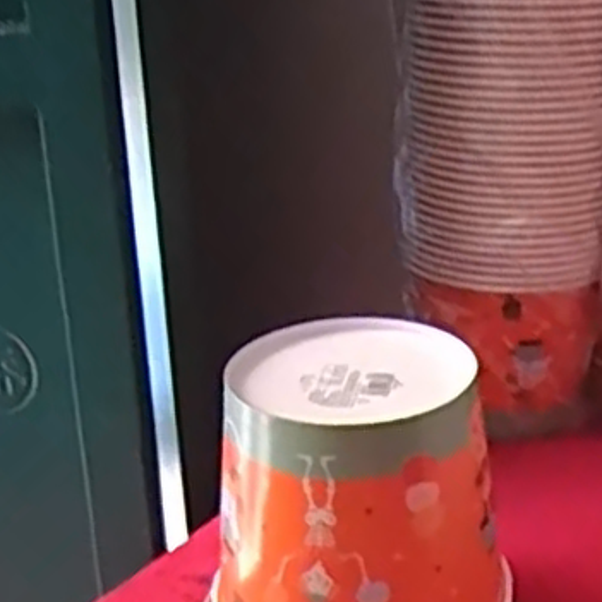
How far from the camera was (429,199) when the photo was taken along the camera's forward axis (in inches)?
31.04

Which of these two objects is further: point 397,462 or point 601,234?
point 601,234

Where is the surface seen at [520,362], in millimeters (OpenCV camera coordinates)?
(173, 49, 814)

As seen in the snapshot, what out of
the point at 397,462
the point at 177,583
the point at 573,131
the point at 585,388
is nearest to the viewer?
the point at 397,462

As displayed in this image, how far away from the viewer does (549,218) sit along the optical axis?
0.749 m

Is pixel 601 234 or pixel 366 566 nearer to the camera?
pixel 366 566

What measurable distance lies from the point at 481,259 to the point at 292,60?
229 mm

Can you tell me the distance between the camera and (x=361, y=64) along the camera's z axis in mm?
902

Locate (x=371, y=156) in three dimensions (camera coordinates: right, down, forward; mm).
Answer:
(64, -130, 930)

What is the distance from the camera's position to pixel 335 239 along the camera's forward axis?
0.933 m

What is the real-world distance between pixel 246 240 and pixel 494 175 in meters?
0.215

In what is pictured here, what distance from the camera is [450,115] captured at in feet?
2.472

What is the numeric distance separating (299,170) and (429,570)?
442 millimetres

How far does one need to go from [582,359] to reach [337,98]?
0.303 m

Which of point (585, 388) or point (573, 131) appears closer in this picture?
point (573, 131)

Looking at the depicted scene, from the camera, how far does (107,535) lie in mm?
784

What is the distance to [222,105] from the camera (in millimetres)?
778

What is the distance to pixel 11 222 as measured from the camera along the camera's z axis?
0.790 meters

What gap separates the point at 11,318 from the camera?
0.796 metres

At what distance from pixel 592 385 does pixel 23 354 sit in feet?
1.458

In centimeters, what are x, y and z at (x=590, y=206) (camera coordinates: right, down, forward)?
(21.1, -6.9, 74.7)

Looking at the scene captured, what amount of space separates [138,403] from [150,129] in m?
0.198

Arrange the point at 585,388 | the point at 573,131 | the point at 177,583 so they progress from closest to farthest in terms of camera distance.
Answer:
the point at 177,583, the point at 573,131, the point at 585,388
